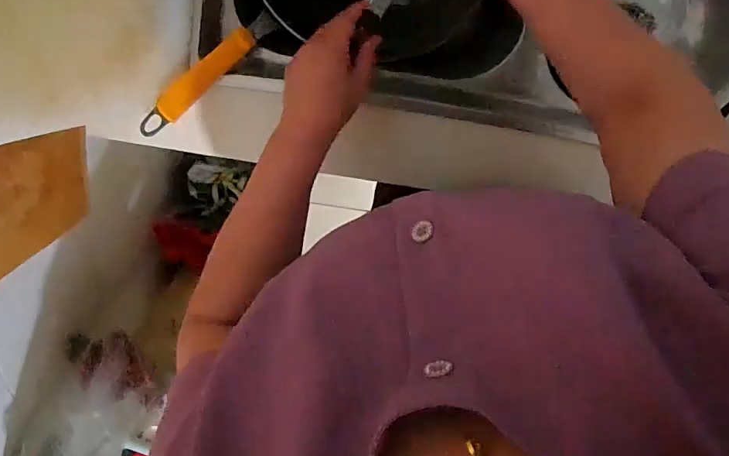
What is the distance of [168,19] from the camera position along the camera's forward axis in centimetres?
45.1

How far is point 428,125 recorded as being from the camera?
1.640ft

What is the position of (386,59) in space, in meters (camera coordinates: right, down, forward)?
(0.028, -0.239, 0.647)

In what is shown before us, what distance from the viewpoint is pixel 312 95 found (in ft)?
1.295

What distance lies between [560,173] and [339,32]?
26.5 cm

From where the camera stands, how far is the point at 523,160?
1.554ft

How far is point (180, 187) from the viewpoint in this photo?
44.26 inches

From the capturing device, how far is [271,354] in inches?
10.39

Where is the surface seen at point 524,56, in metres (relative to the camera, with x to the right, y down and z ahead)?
(0.184, -0.200, 0.506)

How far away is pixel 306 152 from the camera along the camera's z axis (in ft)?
1.302

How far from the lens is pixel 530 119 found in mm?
486

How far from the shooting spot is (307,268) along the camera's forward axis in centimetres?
30.6

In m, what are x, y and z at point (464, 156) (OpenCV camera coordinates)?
(0.104, -0.075, 0.485)
